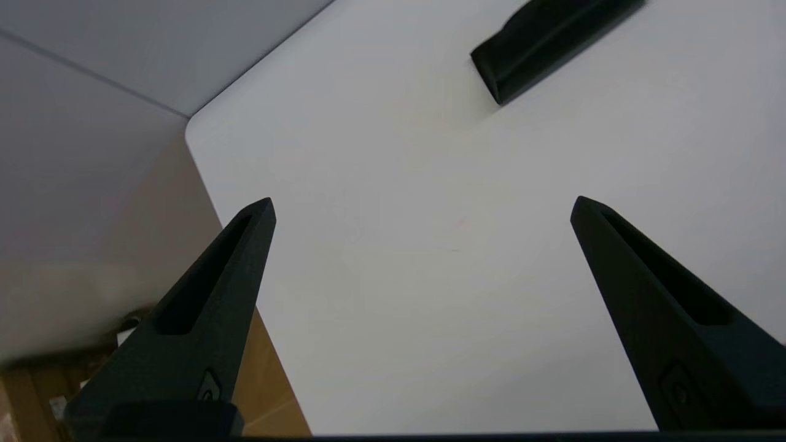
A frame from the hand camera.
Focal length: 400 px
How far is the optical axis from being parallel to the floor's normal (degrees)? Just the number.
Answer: 21
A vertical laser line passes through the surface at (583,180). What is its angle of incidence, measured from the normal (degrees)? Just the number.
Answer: 0
